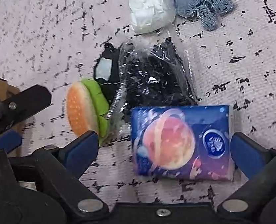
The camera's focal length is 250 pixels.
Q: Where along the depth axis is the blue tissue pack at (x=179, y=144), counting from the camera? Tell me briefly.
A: Maybe 15.8 centimeters.
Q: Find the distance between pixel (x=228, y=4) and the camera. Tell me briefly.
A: 18.4 centimeters or so.
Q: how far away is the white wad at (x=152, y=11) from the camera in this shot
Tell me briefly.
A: Estimated at 20.6 centimeters.
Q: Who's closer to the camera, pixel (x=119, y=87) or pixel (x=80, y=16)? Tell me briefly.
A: It's pixel (x=119, y=87).
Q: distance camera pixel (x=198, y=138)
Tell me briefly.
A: 15.2 centimeters, roughly.
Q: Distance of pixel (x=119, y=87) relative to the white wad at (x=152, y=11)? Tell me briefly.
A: My estimate is 7.4 centimeters.
